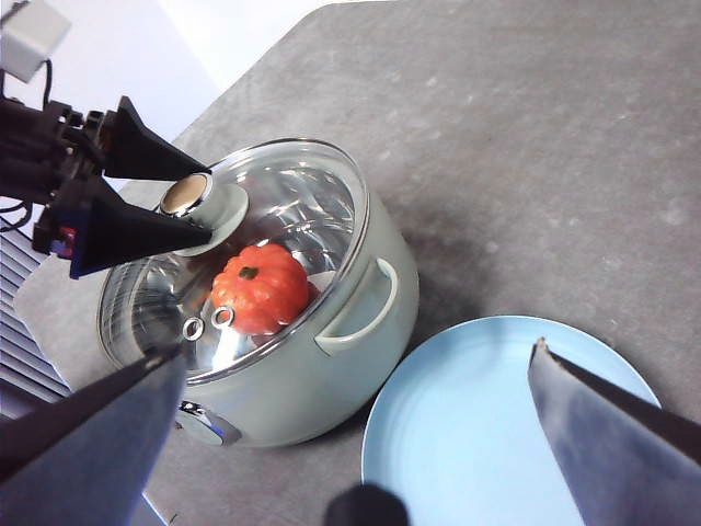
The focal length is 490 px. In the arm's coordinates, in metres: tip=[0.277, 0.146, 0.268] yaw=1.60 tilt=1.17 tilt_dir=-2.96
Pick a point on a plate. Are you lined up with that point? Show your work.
Plate: pixel (482, 427)
Where the gripper would land, going straight down: below the image
Offset right in the image ≈ 0.031 m
Offset up in the image ≈ -0.035 m, ignoring height (the point only appears above the landing spot because of the viewpoint)
Image right, in the arm's axes = (cos(yaw), sin(yaw)) = (cos(1.60), sin(1.60)) = (-0.029, 1.000)
Image up, in the arm's axes = (-sin(yaw), cos(yaw)) = (-1.000, -0.029)
Move = offset right × image right + offset up × image up = 0.031 × (-0.029, 1.000) + (-0.035) × (-1.000, -0.029) = (0.034, 0.032) m
Target = tip + move = (0.277, 0.146) + (0.034, 0.032) = (0.311, 0.178) m
Length of the move = √(0.034² + 0.032²) = 0.047 m
Lined up (within 0.02 m)? 0.047 ≥ 0.02, so no
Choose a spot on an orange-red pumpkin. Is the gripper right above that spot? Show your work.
Orange-red pumpkin: pixel (261, 287)
Where the gripper would land, going straight down: below the image
Offset right in the image ≈ -0.134 m
Offset up in the image ≈ 0.186 m
Image right, in the arm's axes = (cos(yaw), sin(yaw)) = (cos(1.60), sin(1.60)) = (-0.029, 1.000)
Image up, in the arm's axes = (-sin(yaw), cos(yaw)) = (-1.000, -0.029)
Move = offset right × image right + offset up × image up = -0.134 × (-0.029, 1.000) + 0.186 × (-1.000, -0.029) = (-0.182, -0.139) m
Target = tip + move = (0.277, 0.146) + (-0.182, -0.139) = (0.095, 0.007) m
Length of the move = √((-0.182)² + (-0.139)²) = 0.229 m
Lined up (within 0.02 m)? 0.229 ≥ 0.02, so no
